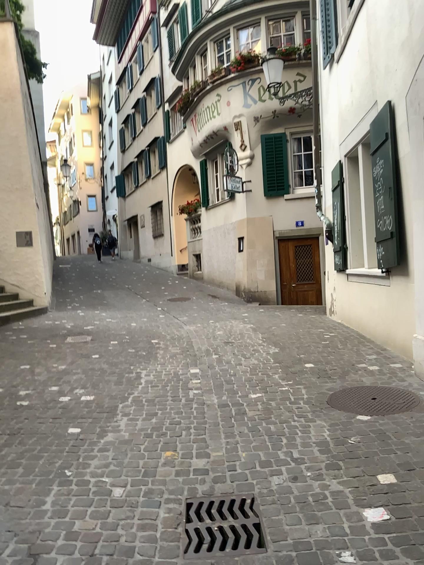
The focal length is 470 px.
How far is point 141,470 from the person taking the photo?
277 centimetres

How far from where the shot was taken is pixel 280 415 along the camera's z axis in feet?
11.7

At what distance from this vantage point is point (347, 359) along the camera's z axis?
492 cm

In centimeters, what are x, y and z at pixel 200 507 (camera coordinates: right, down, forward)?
(-5, 118, 240)

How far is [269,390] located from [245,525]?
1956mm

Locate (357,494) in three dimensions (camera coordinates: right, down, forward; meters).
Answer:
(0.75, 1.12, 2.41)

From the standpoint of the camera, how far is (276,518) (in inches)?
88.7

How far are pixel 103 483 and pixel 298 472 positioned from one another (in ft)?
3.59

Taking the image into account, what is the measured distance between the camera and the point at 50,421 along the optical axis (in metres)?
3.54

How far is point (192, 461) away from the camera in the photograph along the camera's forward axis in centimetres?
288

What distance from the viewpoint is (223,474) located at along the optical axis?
2.72m

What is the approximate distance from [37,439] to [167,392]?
1.24 m

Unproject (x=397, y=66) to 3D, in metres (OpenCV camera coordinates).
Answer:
(1.71, -1.93, 4.33)

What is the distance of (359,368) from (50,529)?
3.26m

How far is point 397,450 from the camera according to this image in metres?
2.83

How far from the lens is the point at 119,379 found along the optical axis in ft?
15.1
